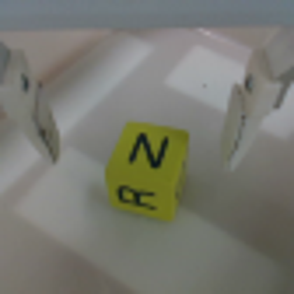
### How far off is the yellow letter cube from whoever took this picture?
174 mm

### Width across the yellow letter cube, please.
35 mm

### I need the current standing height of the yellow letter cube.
36 mm

